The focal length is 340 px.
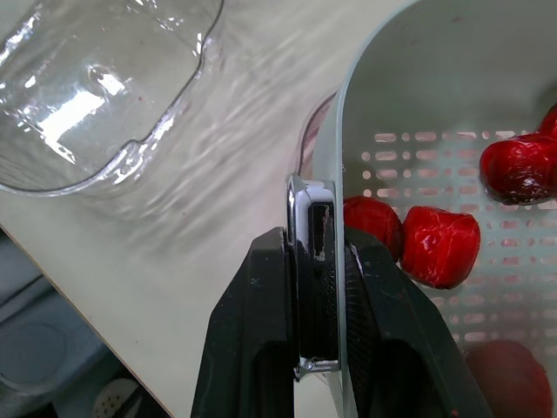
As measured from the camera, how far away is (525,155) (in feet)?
0.43

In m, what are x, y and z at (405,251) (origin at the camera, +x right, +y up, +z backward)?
(0.048, -0.016, -0.129)

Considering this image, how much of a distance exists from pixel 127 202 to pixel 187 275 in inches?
2.48

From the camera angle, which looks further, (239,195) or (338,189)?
(239,195)

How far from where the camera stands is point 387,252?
0.07m

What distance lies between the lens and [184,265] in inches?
8.92

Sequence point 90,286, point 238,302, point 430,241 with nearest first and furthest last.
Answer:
point 238,302 → point 430,241 → point 90,286

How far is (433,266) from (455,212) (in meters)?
0.04

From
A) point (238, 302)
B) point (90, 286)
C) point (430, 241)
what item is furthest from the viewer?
point (90, 286)

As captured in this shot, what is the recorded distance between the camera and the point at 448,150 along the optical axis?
0.485 ft

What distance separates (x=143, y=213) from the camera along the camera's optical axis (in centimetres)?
22.5

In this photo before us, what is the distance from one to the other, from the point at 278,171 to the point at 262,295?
178 millimetres

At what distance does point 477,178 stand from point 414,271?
5.6 cm

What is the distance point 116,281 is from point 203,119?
12.3cm

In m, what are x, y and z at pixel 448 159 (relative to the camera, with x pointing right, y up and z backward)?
(0.074, 0.022, -0.148)

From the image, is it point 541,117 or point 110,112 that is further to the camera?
point 110,112

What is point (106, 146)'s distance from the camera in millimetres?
227

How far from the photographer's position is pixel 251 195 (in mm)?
233

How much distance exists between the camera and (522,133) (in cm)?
14.8

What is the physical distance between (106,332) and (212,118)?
0.520 ft

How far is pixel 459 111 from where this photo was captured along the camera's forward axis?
141 mm

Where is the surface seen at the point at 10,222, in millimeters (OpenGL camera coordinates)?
(-175, -9, -217)

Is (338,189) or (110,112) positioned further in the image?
(110,112)
